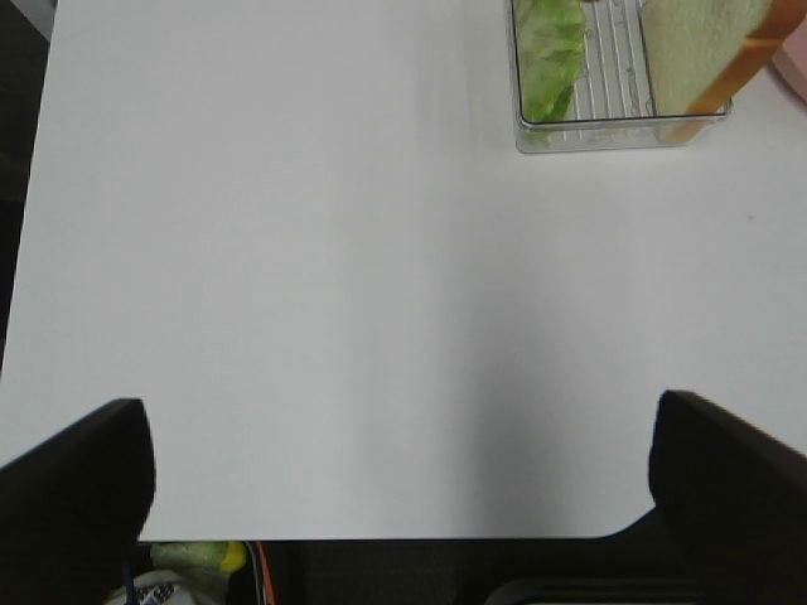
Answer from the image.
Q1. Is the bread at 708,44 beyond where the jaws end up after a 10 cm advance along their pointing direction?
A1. Yes

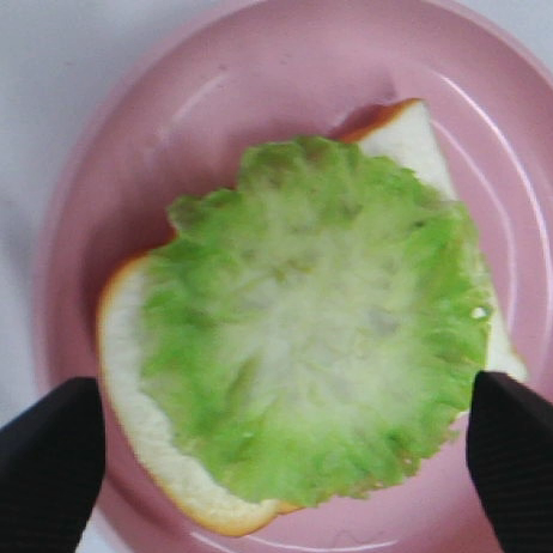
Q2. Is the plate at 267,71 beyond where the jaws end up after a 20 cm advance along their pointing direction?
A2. No

